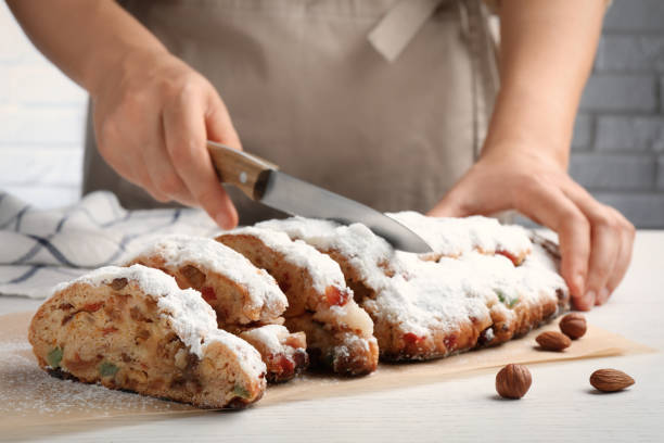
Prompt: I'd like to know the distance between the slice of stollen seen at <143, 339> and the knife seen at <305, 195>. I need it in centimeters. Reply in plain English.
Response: The Euclidean distance from the slice of stollen seen at <143, 339> to the knife seen at <305, 195> measures 17.5 centimeters.

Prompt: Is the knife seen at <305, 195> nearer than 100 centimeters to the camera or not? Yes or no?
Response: yes

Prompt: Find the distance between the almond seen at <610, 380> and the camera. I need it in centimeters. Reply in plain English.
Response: The almond seen at <610, 380> lies at roughly 57.0 centimeters from the camera.

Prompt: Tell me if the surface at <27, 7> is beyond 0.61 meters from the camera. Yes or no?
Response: yes

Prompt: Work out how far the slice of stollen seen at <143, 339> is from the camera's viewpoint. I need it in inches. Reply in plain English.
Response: The estimated depth of the slice of stollen seen at <143, 339> from the camera is 22.1 inches.

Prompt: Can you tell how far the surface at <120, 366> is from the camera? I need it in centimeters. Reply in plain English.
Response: Measured from the camera, the surface at <120, 366> is 56.9 centimeters away.

